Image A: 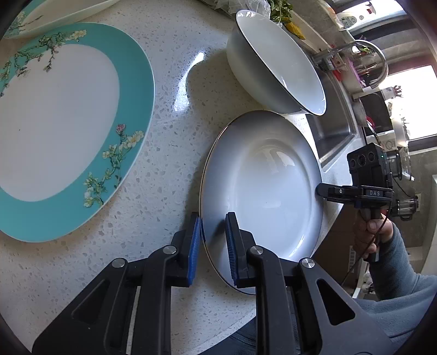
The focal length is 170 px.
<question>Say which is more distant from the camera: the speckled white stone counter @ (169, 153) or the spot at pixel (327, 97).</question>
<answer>The spot at pixel (327, 97).</answer>
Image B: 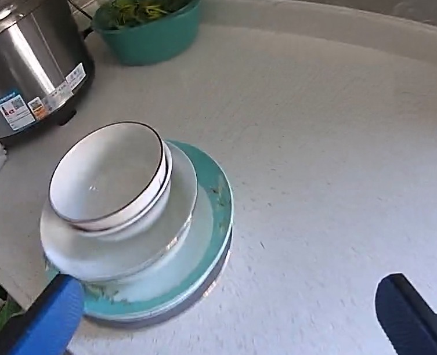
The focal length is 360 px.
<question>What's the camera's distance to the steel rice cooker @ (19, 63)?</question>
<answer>40.3cm.</answer>
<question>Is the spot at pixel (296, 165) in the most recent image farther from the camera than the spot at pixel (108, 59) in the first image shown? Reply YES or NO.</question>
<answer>YES.</answer>
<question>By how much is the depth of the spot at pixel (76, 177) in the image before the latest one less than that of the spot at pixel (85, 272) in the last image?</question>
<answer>16.4cm.</answer>
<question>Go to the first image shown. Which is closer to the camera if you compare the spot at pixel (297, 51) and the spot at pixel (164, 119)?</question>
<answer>The spot at pixel (164, 119).</answer>
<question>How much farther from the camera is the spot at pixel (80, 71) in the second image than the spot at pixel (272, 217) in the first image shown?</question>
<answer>29.6cm.</answer>
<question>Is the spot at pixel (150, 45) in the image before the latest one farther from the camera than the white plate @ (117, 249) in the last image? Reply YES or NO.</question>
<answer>NO.</answer>
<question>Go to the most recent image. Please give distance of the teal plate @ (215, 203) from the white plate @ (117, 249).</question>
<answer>9.6cm.</answer>
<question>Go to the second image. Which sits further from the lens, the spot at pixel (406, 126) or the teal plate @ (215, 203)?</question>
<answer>The spot at pixel (406, 126).</answer>
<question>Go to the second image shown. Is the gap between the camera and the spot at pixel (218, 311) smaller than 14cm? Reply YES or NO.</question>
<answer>NO.</answer>
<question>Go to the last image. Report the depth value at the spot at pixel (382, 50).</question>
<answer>48.6cm.</answer>
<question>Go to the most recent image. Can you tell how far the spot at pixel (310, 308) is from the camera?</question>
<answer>28.7cm.</answer>
